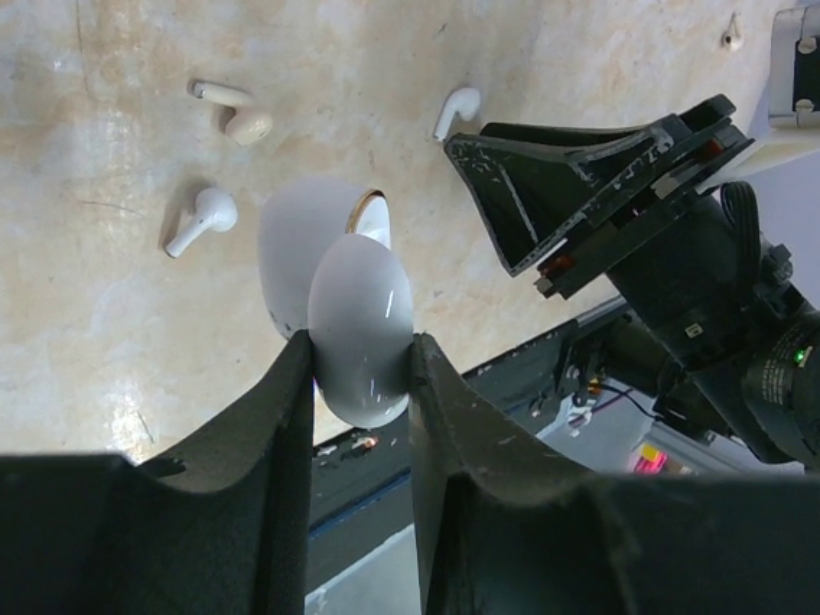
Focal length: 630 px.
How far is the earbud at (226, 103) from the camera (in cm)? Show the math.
Actual size ≈ 2.9 cm
Endpoints: (204, 80), (261, 138)
Size in pixels = √((261 − 204)² + (138 − 80)²) = 81 px
Depth = focal length × actual size / size in pixels = 630 × 2.9 / 81 = 22.6 cm
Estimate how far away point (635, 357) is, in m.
0.593
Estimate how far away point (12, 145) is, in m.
0.188
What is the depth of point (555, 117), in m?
0.405
